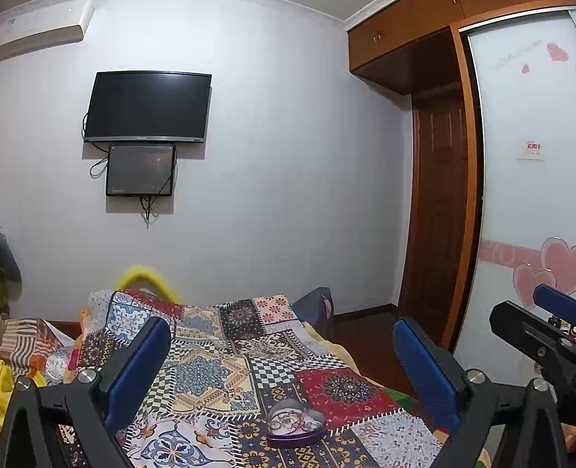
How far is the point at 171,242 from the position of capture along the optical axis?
4.846 ft

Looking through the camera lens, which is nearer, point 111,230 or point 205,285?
point 111,230

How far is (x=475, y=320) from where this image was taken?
1026mm

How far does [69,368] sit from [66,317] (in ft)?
3.592

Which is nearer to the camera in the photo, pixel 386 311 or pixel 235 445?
pixel 235 445

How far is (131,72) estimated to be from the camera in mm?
1153

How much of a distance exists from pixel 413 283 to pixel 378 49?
1.882 meters

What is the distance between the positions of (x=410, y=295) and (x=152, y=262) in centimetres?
202.5

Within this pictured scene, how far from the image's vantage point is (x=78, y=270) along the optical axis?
123.1 cm

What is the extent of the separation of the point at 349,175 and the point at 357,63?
0.915 metres

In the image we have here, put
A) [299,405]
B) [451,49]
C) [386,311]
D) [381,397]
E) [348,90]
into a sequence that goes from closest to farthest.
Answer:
1. [299,405]
2. [381,397]
3. [451,49]
4. [348,90]
5. [386,311]

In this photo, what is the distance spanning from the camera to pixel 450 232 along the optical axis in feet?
5.752

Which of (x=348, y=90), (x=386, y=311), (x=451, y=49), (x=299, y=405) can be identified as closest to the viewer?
(x=299, y=405)

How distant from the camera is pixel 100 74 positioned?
1.063 m

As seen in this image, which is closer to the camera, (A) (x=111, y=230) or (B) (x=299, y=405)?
(B) (x=299, y=405)

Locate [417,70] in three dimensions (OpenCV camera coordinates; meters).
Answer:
(0.966, -1.228, 1.559)

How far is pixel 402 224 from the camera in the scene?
7.399 feet

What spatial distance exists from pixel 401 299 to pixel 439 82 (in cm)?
190.9

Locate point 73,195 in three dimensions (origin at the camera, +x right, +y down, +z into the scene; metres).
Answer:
(-1.237, -0.235, 1.174)

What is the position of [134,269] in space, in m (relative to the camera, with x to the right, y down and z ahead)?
(-0.909, 0.207, 1.393)

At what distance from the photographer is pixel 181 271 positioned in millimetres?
1523

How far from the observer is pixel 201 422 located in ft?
1.158

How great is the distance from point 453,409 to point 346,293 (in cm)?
211.6
